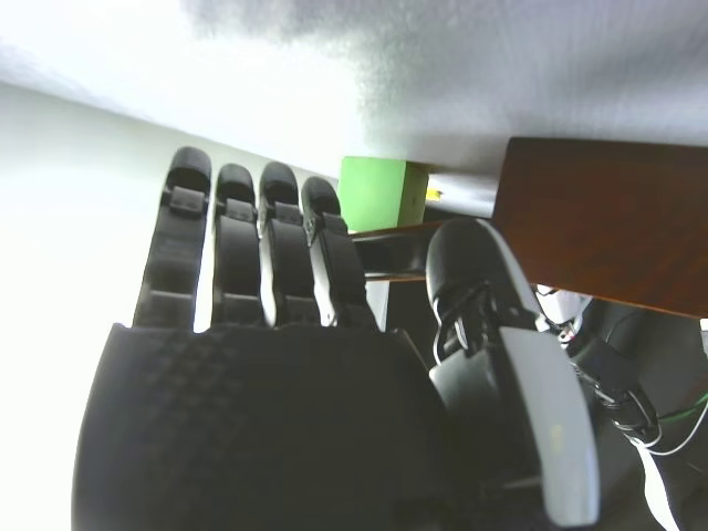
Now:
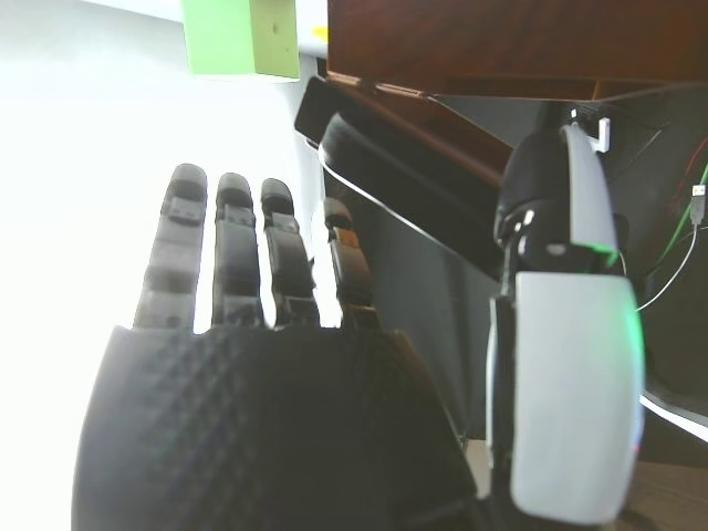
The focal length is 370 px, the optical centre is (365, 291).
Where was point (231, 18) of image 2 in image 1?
[382, 192]
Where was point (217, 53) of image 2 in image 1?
[362, 215]
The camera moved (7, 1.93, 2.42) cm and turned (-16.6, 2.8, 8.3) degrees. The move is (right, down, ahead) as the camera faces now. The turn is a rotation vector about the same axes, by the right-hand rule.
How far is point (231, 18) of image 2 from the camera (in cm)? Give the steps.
Same point in image 1: (382, 192)
Lens distortion: too large to triangulate
Depth: about 23.7 cm
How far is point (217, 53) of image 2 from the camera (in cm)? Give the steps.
Same point in image 1: (362, 215)
Lens distortion: small
With the camera's turn undone = (362, 215) rotated by (16.6, -2.8, -8.3) degrees = (322, 95)
Disparity in x = 322 - 217 = 105 px
Pixels from centre = 322 - 365 = -43 px
Depth = (focal length * move right - pixels from centre * move ahead) / disparity = (370 * 7 - (-43) * 2.42) / 105 = (2590 - (-104.06)) / 105 = 2694.06 / 105 = 25.7 cm
